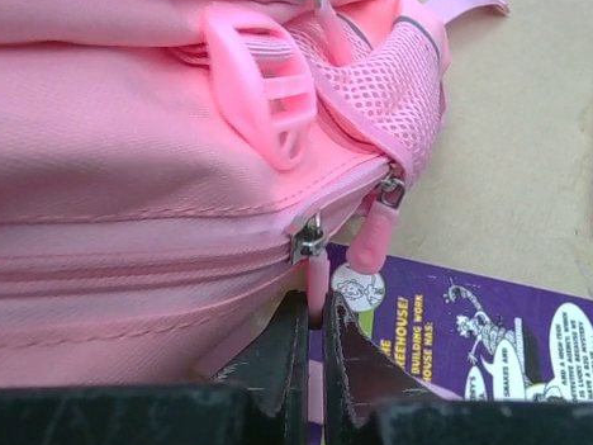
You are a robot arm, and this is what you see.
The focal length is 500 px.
Between the spot at pixel <86, 359> and the spot at pixel <117, 222>, how far is it in cm? No need to be exact. Reply in plain English. Answer: Roughly 3 centimetres.
For this image, determine the depth of the spot at pixel <185, 53>. Report lengths in cm. No need to be exact. Reply in plain English. Answer: Roughly 12 centimetres.
Pick the farther one: the spot at pixel <536, 110> or the spot at pixel <164, 189>. Reply in plain English. Answer: The more distant is the spot at pixel <536, 110>.
